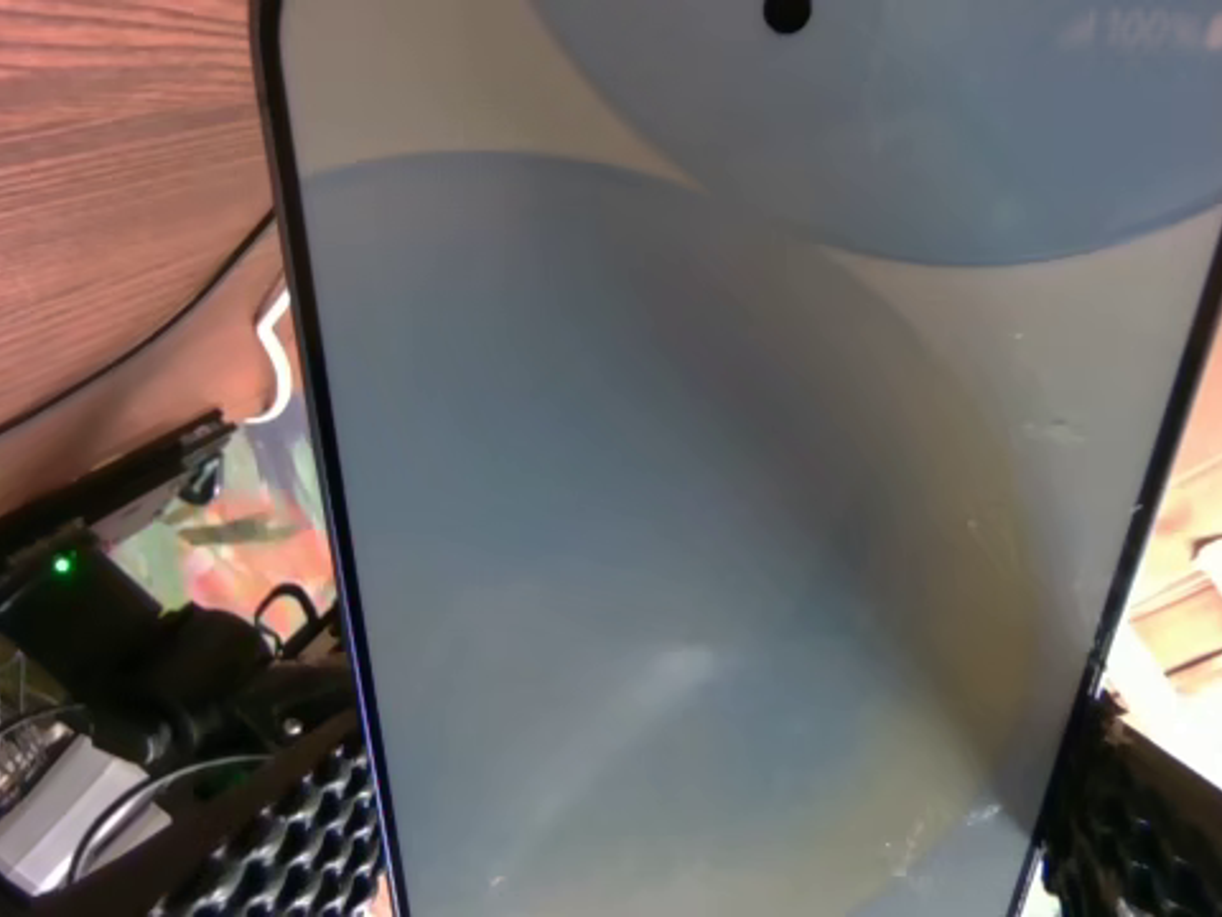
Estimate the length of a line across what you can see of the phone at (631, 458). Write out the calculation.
True size ~ 7.5 cm
Opposite edges: (319, 458), (1169, 458)
Size in pixels = 1169 - 319 = 850 px
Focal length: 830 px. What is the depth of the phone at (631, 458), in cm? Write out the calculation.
Distance = focal length * true size / size in pixels = 830 * 7.5 / 850 = 7.3 cm
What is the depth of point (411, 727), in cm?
8.6
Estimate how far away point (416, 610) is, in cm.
8.1
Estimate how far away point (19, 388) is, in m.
0.347
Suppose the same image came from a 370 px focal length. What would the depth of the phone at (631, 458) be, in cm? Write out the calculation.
Distance = focal length * true size / size in pixels = 370 * 7.5 / 850 = 3.3 cm
